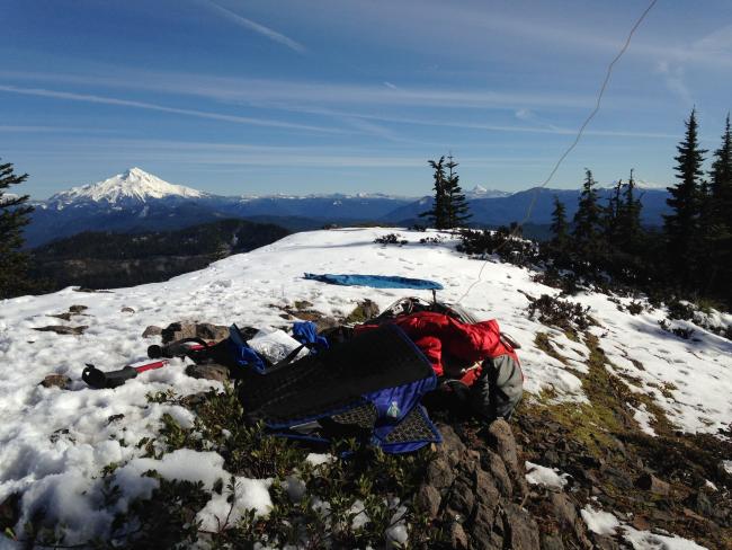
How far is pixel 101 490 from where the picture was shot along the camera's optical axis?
11.1ft

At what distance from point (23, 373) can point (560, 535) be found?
6907 millimetres

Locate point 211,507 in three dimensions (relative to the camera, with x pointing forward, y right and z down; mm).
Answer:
(3443, -1344, 2018)

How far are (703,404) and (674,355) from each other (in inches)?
123

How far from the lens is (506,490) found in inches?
164

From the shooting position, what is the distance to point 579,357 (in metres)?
9.88

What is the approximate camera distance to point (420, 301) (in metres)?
8.24

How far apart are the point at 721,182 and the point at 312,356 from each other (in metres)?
47.4

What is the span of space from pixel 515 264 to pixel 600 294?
3.84 metres

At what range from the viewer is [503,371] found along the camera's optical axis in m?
5.30

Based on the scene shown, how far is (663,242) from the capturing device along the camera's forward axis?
42.2 m

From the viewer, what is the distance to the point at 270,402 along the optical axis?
14.6 feet

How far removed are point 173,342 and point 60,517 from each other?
338cm

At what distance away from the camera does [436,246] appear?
69.4 ft

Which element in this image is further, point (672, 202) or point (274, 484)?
point (672, 202)

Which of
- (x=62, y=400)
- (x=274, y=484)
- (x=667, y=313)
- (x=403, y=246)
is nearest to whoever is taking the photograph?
(x=274, y=484)

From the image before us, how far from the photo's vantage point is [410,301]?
795 cm

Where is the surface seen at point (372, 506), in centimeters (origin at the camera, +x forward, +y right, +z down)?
(350, 5, 204)

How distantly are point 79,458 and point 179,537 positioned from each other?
1.39 m

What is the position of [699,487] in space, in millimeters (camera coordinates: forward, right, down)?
(5582, 4698, 2987)

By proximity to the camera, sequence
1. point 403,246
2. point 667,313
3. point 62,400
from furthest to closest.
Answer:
point 403,246 → point 667,313 → point 62,400

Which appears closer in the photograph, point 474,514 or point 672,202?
point 474,514

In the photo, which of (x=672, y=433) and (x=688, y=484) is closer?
(x=688, y=484)
